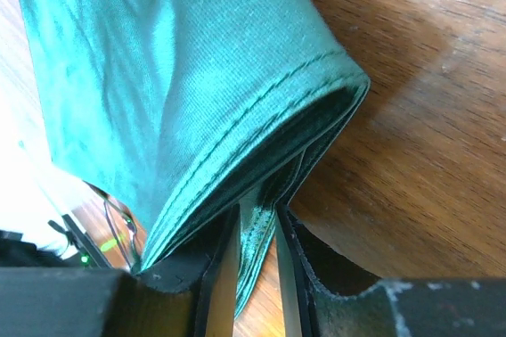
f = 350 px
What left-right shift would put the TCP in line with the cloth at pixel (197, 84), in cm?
left: 1.7 cm
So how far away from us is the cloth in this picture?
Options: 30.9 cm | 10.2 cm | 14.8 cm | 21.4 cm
10.2 cm
